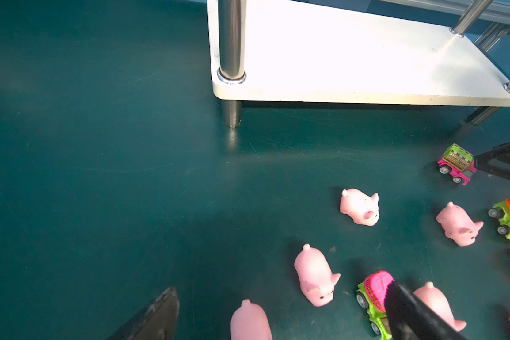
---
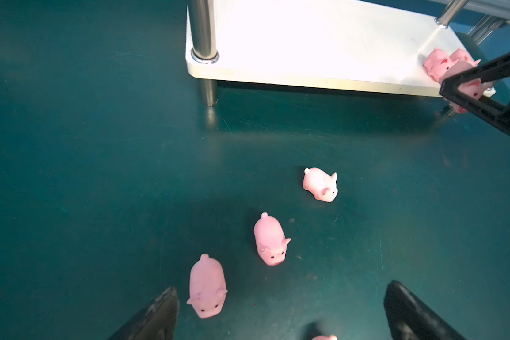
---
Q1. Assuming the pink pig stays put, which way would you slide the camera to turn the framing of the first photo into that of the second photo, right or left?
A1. right

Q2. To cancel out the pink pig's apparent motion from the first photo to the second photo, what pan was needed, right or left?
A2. left

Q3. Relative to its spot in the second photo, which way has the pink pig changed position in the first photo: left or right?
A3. right

